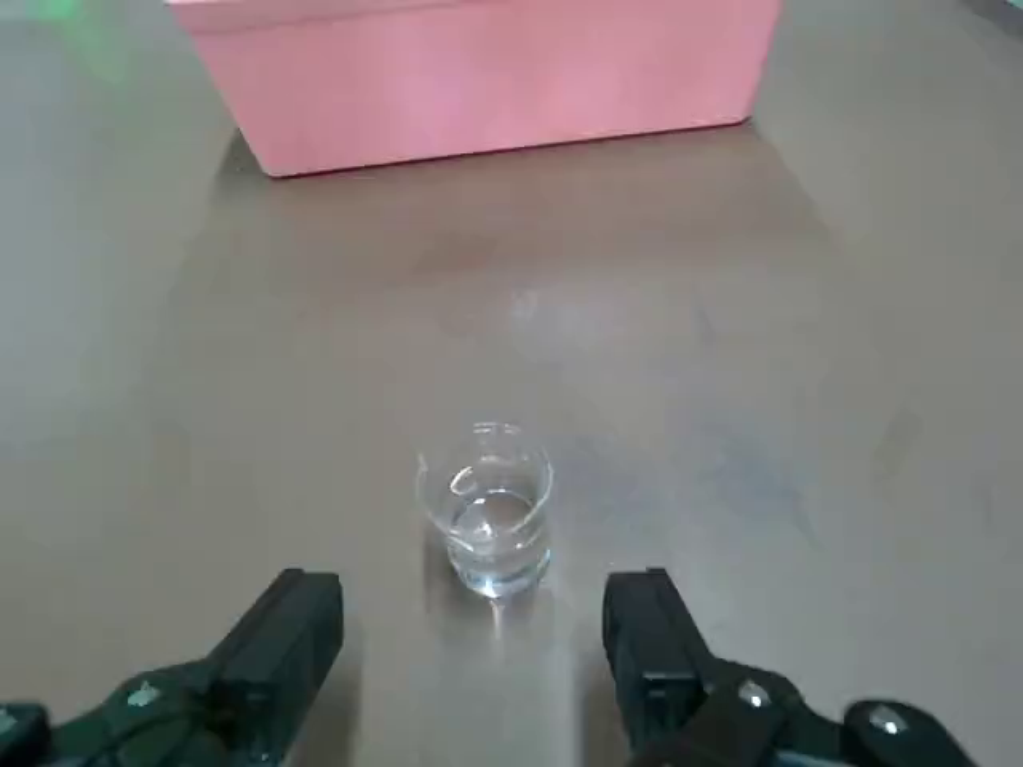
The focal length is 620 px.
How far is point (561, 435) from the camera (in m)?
0.241
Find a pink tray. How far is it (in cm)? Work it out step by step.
Pixel: (331, 83)
Opposite edges: (218, 87), (755, 87)
Apparent size = 755 - 218 = 537 px
Actual size ≈ 29.9 cm
Distance from the camera = focal length · actual size / apparent size = 620 · 29.9 / 537 = 34.5 cm
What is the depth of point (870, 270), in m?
0.285
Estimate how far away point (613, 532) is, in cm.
21.4
